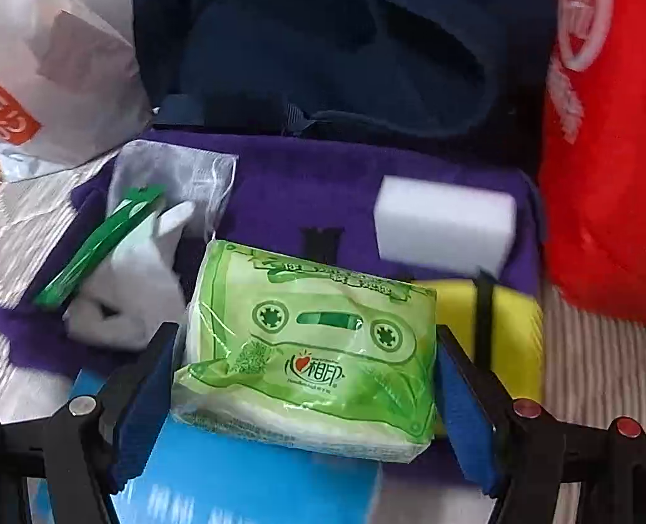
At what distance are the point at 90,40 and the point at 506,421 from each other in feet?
1.429

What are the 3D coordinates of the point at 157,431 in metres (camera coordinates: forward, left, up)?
(0.086, 0.042, -0.044)

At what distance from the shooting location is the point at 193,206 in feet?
0.857

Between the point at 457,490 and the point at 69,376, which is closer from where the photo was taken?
the point at 457,490

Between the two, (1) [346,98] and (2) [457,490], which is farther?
(1) [346,98]

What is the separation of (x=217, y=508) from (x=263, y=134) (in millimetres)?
266

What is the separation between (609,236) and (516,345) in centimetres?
8.4

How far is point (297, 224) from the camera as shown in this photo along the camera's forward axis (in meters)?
0.280

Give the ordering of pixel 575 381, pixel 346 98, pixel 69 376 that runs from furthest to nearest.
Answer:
pixel 346 98 > pixel 69 376 > pixel 575 381

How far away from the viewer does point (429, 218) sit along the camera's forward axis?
21.1 cm

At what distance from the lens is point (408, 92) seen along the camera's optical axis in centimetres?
26.8

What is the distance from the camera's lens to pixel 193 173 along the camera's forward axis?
29.9 cm

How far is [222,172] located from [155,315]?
132 millimetres

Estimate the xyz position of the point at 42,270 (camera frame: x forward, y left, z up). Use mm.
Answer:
(235, 211, -11)

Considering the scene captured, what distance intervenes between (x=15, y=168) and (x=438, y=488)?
0.535m

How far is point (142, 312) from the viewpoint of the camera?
0.742ft

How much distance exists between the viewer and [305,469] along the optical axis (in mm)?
138

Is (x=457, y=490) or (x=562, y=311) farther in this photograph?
(x=562, y=311)

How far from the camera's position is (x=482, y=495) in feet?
0.551

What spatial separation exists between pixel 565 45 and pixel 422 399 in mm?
250

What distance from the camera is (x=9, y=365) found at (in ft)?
0.756

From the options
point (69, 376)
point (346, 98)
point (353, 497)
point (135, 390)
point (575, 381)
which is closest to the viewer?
point (135, 390)

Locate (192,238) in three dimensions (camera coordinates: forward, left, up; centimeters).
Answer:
(28.1, 9.9, 1.7)
